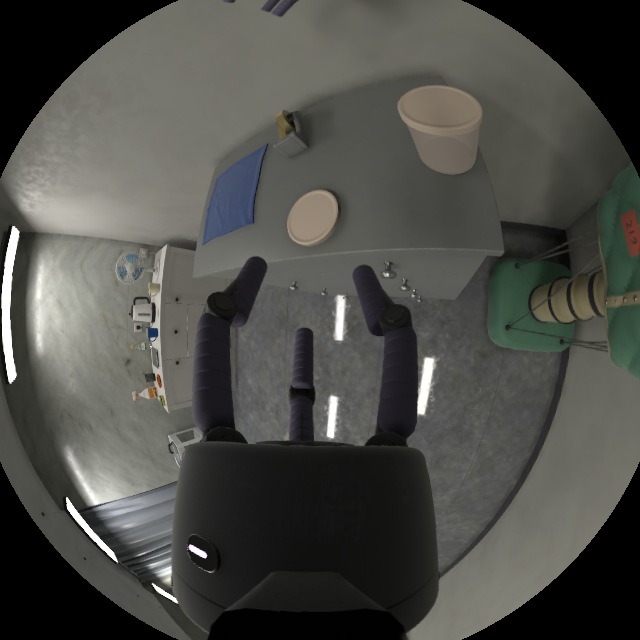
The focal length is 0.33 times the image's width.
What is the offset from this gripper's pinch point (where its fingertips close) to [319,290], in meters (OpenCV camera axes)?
(0.005, -0.140, 0.941)

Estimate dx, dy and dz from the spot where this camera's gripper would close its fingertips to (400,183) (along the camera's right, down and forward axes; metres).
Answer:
(0.131, -0.199, 0.131)

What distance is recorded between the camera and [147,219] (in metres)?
0.949

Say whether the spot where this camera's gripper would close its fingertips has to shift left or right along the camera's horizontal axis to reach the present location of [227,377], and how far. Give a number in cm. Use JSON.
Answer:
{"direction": "left", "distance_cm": 2.3}

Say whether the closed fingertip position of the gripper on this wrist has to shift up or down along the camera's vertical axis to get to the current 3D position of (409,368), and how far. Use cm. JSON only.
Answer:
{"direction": "down", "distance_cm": 2.7}

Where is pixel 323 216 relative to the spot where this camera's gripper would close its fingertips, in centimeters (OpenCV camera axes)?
(1.3, -16.3, 19.5)

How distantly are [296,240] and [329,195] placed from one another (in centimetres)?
9.9

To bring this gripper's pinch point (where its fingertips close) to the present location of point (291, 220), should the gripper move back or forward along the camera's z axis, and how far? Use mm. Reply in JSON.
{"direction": "forward", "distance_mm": 232}

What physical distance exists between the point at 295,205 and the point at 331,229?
0.338 feet

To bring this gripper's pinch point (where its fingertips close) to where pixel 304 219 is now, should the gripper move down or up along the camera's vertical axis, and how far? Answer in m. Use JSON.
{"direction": "up", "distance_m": 0.168}

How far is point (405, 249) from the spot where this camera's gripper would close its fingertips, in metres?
0.205

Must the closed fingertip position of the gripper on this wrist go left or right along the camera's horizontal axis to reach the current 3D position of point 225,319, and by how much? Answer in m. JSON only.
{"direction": "left", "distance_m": 0.029}

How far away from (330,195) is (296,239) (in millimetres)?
99

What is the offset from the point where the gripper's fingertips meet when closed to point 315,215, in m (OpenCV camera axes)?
(0.000, -0.169, 0.203)

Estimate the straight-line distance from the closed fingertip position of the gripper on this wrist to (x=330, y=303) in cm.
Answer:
129.9

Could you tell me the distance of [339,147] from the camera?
1.031ft

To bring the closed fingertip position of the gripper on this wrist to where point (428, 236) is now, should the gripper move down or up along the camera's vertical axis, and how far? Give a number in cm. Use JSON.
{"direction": "up", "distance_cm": 10.3}

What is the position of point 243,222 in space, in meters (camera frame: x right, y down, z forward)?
(-0.185, -0.236, 0.451)

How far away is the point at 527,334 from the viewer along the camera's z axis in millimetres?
628

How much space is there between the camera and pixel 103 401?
1076 mm
